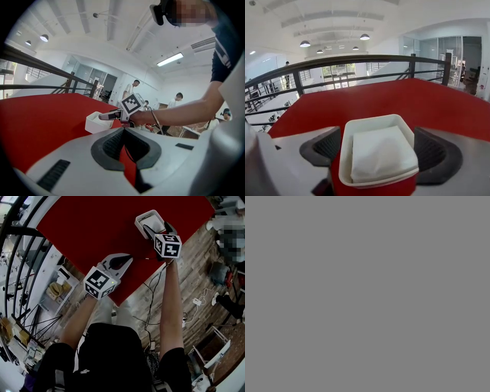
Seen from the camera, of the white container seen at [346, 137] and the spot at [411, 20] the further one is the spot at [411, 20].
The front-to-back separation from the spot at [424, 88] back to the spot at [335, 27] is 3.13 m.
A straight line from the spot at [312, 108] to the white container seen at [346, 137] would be 0.34 m long.
